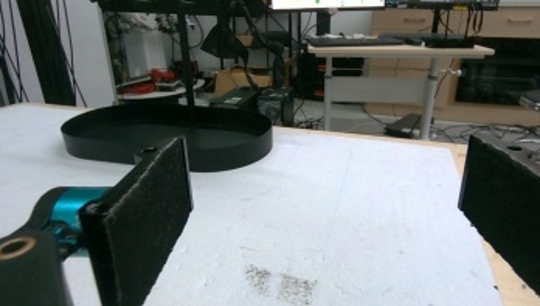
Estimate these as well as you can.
the spot at 475,20/the spot at 306,171 farther from lens = the spot at 475,20
the spot at 193,261/the spot at 151,67 farther from lens = the spot at 151,67
the spot at 326,229/the spot at 290,285 farther from lens = the spot at 326,229
the spot at 401,86 distance from lens = 1.89 metres
the spot at 151,67 distance from the spot at 290,285 = 3.21 metres
